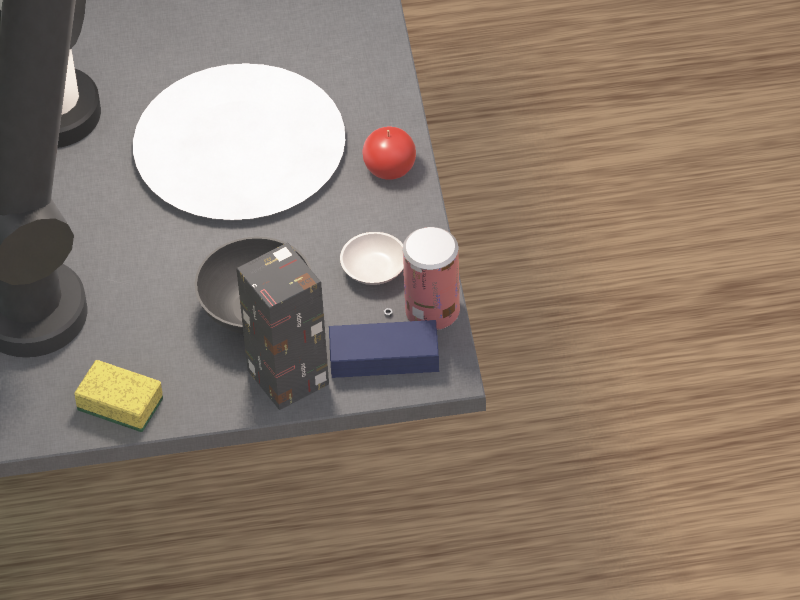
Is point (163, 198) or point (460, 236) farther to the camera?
point (460, 236)

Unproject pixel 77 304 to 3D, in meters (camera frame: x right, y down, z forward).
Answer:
(-0.389, 0.005, 3.681)

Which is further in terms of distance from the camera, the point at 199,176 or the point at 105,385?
the point at 199,176

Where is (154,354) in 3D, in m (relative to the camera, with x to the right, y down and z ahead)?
(-0.295, 0.066, 3.673)

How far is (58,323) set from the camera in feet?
12.018

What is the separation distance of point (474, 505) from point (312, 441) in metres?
0.260

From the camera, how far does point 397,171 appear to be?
12.498 feet

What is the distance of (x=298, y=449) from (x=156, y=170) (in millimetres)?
682

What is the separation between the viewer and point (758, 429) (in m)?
4.392

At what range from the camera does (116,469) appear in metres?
4.380

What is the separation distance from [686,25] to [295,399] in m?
1.533

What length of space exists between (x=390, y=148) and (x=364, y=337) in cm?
28.4

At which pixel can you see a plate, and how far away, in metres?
(239, 141), 3.887 metres

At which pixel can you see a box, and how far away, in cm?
(283, 325), 350.4 cm

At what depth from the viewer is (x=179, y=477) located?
436.7cm

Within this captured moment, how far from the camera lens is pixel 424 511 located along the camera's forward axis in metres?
4.316

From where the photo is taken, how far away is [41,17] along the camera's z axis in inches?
130.81

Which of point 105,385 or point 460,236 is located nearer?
point 105,385

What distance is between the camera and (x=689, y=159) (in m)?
4.731
